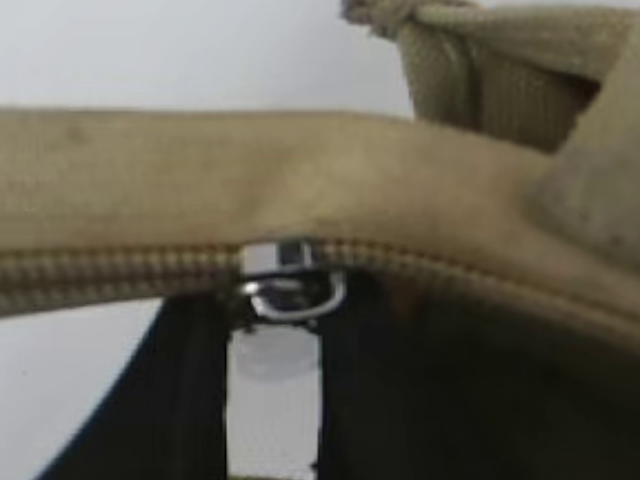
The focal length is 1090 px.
point (132, 407) distance from lens: 9 cm
estimated 3D distance, point (132, 407) to point (327, 81): 28 cm
greater camera distance (point (378, 432), point (256, 43)): point (256, 43)
point (327, 81) or point (118, 461) farther away: point (327, 81)
d(point (256, 43), point (341, 356)): 29 cm
measured depth of point (23, 376): 40 cm
point (341, 356) depth estimate: 10 cm
